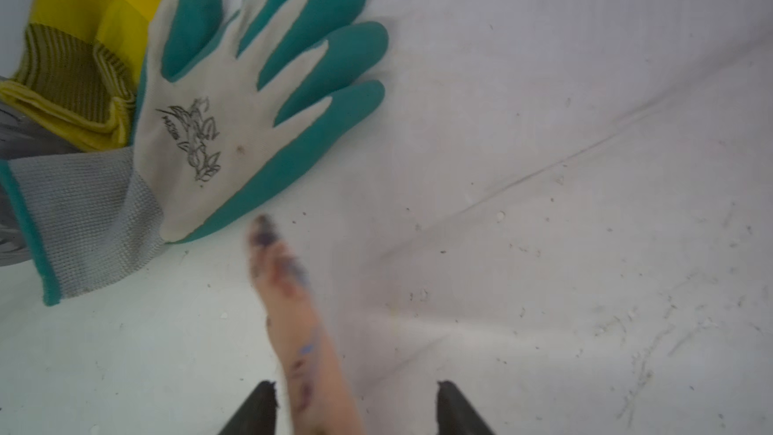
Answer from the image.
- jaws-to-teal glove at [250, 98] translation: 6 centimeters to the left, 8 centimeters up, 10 centimeters forward.
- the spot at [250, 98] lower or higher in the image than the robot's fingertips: Higher.
